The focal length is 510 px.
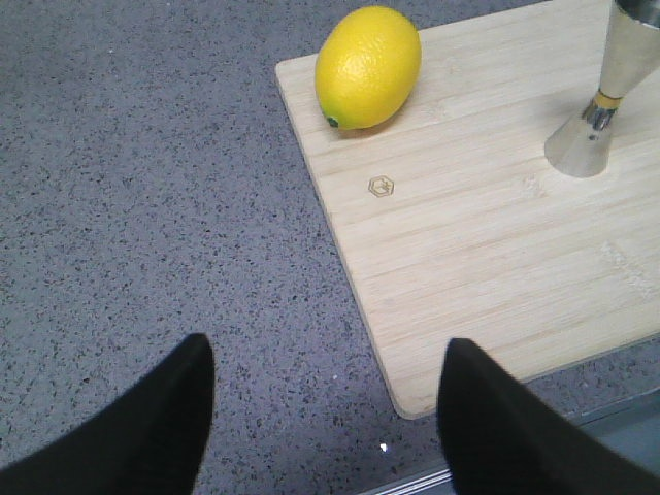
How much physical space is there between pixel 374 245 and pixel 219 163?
137 millimetres

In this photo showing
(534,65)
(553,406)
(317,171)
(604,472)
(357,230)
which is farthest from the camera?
(534,65)

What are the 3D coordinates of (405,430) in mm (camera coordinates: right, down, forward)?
(40, 109, 274)

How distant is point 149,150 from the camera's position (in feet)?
1.254

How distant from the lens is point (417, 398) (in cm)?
26.9

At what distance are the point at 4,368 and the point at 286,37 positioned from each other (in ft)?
1.069

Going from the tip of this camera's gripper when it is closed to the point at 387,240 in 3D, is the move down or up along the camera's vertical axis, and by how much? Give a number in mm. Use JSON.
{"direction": "up", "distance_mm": 24}

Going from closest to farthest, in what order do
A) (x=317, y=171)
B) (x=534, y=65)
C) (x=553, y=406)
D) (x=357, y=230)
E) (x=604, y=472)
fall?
(x=604, y=472) < (x=553, y=406) < (x=357, y=230) < (x=317, y=171) < (x=534, y=65)

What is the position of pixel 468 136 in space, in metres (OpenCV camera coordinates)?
(0.098, -0.064, 0.361)

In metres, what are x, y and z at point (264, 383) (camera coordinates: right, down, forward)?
(-0.038, 0.089, 0.289)

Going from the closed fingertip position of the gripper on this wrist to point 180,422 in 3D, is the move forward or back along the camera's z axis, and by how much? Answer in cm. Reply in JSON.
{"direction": "back", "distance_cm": 3.3}

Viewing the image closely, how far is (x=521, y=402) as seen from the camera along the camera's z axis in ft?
0.283

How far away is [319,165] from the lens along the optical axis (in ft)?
1.143

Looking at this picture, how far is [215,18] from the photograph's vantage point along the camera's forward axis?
46.2 centimetres

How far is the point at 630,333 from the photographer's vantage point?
28.5 centimetres

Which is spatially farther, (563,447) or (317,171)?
(317,171)

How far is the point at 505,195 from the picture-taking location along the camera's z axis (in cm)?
33.4

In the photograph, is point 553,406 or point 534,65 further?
point 534,65

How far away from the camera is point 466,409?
9.2cm

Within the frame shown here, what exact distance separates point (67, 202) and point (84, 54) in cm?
15.6

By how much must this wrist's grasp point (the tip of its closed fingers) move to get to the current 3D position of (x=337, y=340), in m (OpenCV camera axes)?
(0.005, 0.035, 0.186)

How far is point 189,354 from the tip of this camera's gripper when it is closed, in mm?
33

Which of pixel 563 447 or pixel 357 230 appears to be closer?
pixel 563 447

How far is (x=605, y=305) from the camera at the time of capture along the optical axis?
293 millimetres

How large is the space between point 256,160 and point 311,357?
154mm

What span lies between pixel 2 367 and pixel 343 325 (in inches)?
7.88

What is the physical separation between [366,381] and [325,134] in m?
0.172
